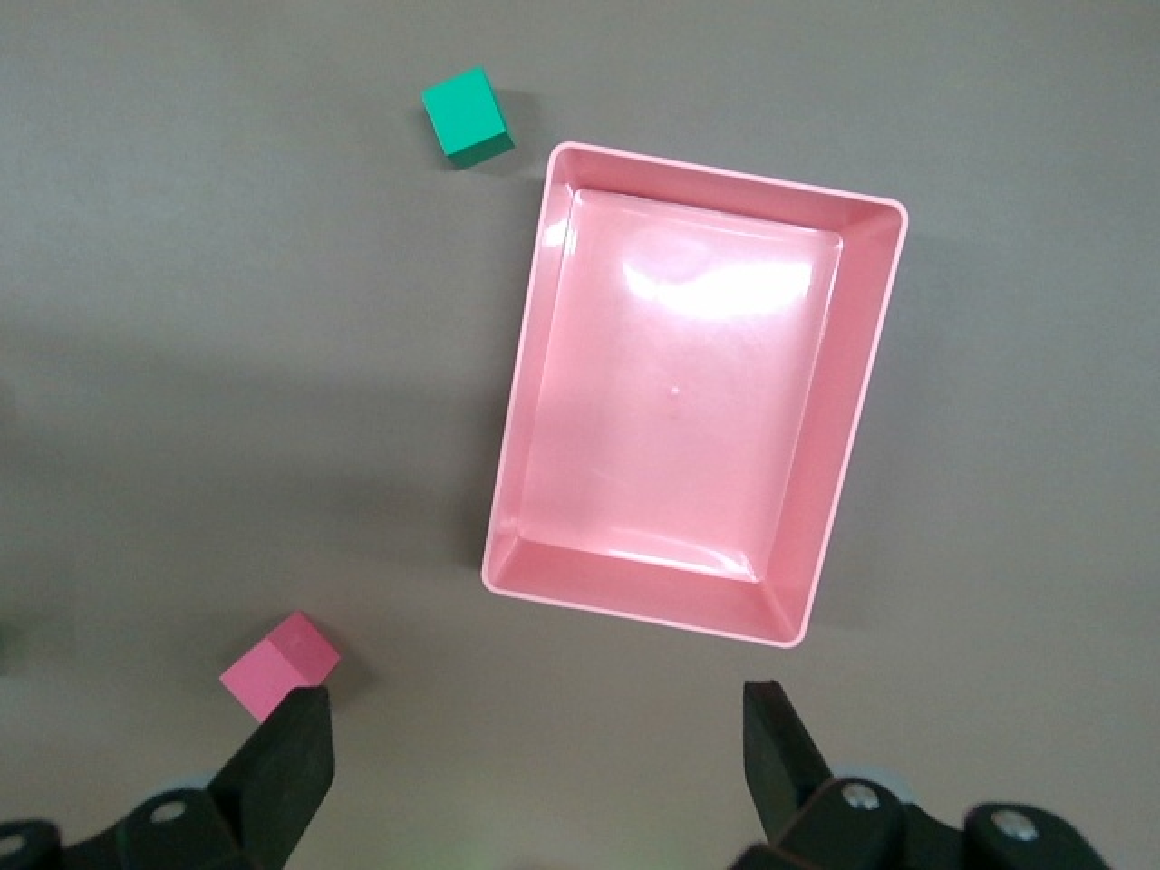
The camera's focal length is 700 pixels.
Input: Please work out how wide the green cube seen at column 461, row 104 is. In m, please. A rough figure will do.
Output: ~0.05 metres
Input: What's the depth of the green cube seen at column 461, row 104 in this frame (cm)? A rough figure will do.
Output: ~51 centimetres
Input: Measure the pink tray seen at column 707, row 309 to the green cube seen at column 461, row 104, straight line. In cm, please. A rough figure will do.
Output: ~24 centimetres
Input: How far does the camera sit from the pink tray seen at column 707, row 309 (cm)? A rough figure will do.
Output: ~57 centimetres
